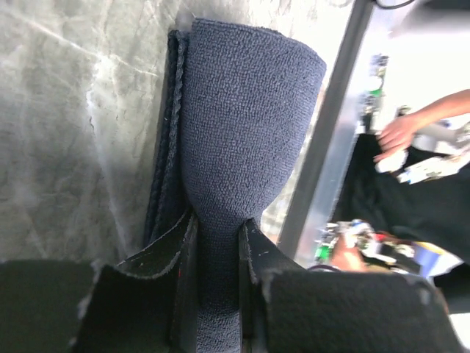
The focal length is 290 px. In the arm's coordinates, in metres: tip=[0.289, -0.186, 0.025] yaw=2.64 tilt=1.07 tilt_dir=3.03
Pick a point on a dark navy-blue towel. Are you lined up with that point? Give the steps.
Dark navy-blue towel: pixel (252, 80)
Spot straight below the gripper: (189, 199)
Error right in the image ≈ 0.006 m
Error up in the image ≈ 0.067 m
Image right, in the arm's axes = (cos(yaw), sin(yaw)) = (cos(2.64), sin(2.64)) = (-0.877, 0.481)
Image up, in the arm's axes = (-sin(yaw), cos(yaw)) = (-0.481, -0.877)
Move = error right × image right + error up × image up = 0.006 × (-0.877, 0.481) + 0.067 × (-0.481, -0.877) = (-0.037, -0.056) m
Target = tip + move = (0.289, -0.186) + (-0.037, -0.056) = (0.252, -0.242) m
Distance to move = √((-0.037)² + (-0.056)²) = 0.067 m
Lined up (within 0.02 m)? 0.067 ≥ 0.02, so no
